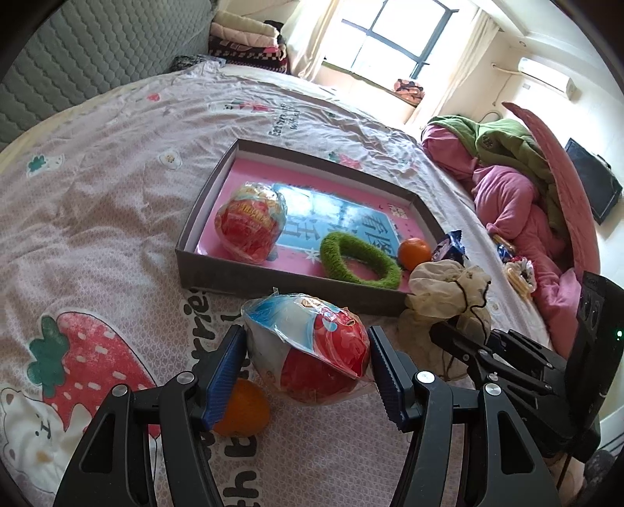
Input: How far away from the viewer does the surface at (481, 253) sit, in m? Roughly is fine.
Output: 0.40 m
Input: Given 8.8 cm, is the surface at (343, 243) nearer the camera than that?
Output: No
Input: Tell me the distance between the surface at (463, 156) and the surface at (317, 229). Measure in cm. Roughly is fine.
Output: 89 cm
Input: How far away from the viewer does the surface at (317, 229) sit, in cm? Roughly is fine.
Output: 25 cm
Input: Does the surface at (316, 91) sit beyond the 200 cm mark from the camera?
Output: No
